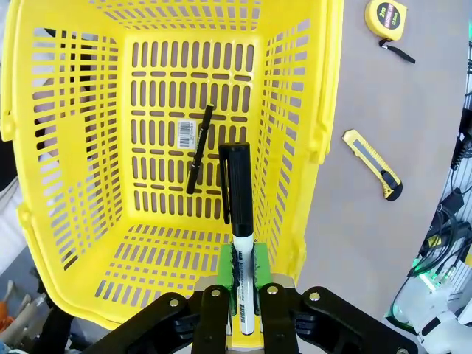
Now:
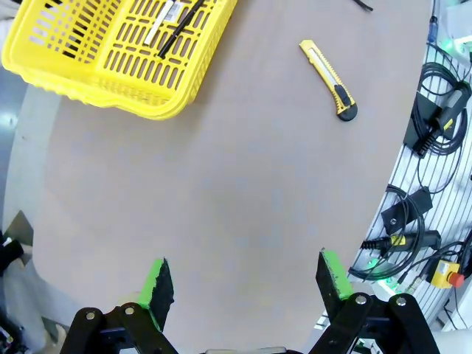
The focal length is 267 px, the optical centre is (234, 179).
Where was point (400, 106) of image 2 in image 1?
[441, 163]
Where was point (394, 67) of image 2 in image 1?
[437, 124]
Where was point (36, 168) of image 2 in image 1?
hidden
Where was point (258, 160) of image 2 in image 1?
[317, 253]
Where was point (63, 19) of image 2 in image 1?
[78, 220]
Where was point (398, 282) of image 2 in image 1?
[436, 272]
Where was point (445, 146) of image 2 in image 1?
out of view
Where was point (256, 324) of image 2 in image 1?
hidden
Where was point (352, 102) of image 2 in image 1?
[398, 183]
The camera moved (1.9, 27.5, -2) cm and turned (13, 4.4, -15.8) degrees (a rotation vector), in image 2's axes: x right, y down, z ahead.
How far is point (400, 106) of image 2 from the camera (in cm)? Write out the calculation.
In image 1: (441, 163)
Lens distortion: too large to triangulate
Estimated depth ≈ 39.0 cm
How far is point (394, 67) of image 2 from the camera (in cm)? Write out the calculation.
In image 1: (437, 124)
Lens distortion: too large to triangulate
Estimated depth ≈ 38.0 cm
